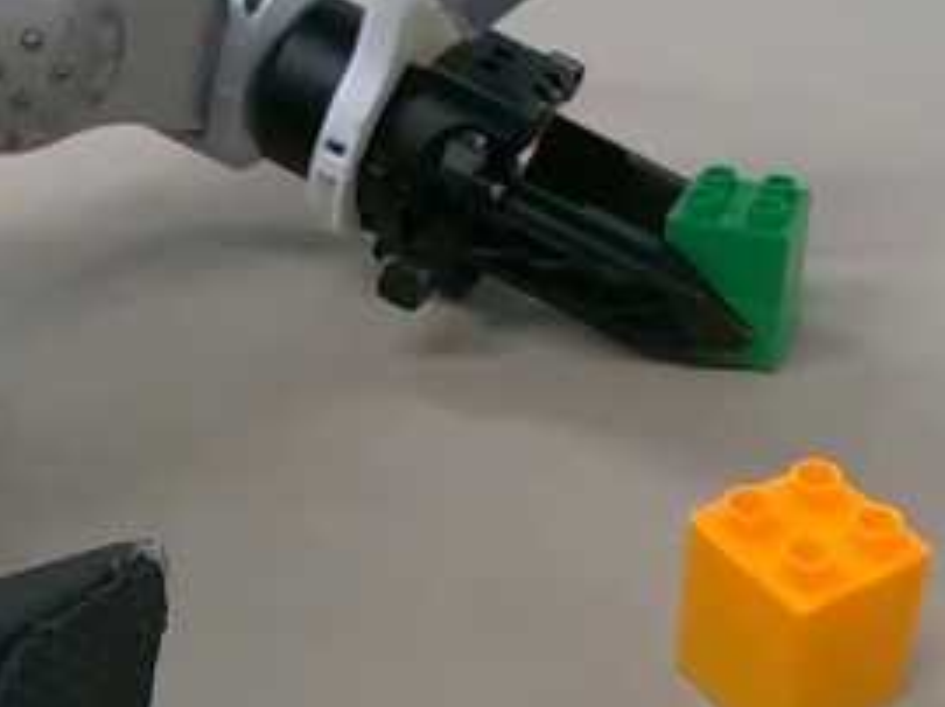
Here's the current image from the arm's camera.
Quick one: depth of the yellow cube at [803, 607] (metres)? 0.225 metres.
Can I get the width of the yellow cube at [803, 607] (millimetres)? 51 millimetres.
